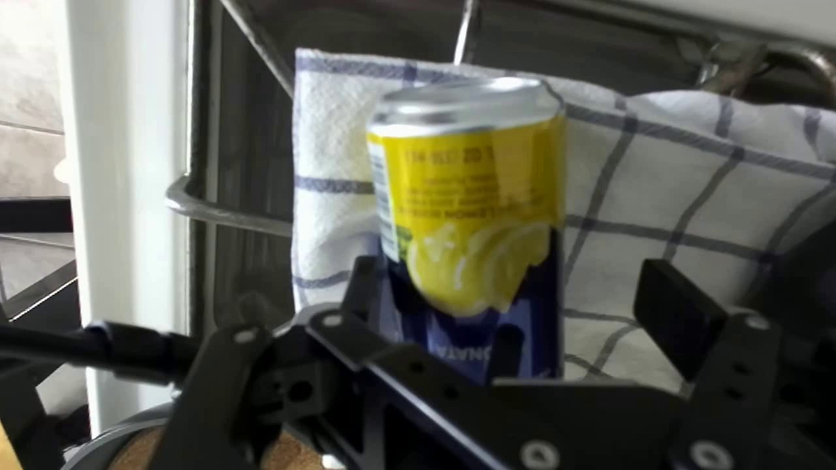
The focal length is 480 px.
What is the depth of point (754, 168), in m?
0.174
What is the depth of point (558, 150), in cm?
14.1
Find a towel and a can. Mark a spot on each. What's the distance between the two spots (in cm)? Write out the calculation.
Towel: pixel (701, 187), depth ≈ 17.7 cm
Can: pixel (466, 136), depth ≈ 12.9 cm
Gap across the image ≈ 9.2 cm
Depth gap = 17.7 - 12.9 = 4.8 cm
Distance = √(gap across the image² + depth gap²) = √(9.2² + 4.8²) = 10.4 cm
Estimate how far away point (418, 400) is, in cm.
8.2
